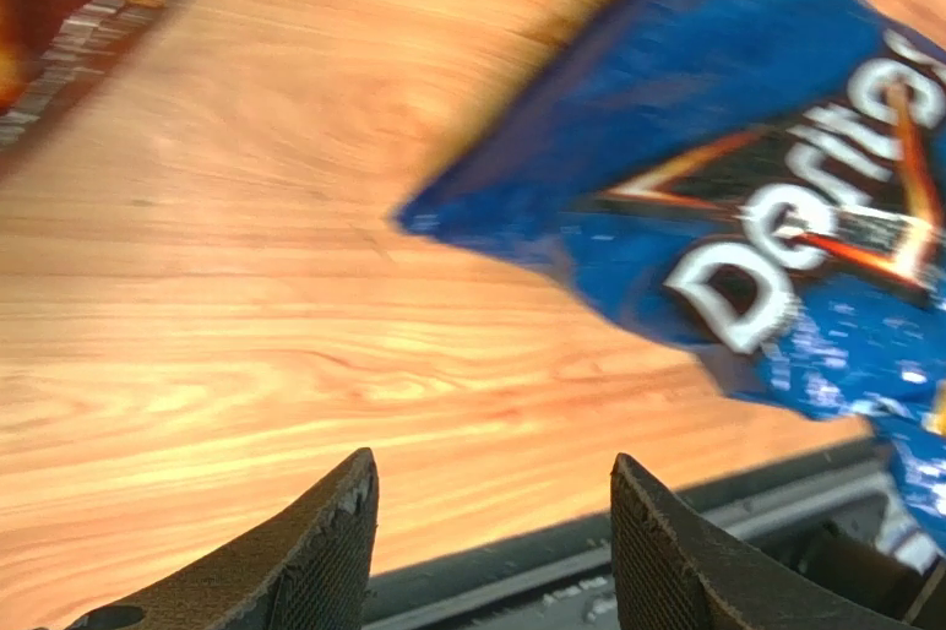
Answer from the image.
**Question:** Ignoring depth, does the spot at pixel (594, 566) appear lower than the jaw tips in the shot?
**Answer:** yes

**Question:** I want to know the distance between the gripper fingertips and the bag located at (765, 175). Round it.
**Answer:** 0.14 meters

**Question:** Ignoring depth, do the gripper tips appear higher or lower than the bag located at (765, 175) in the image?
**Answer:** lower

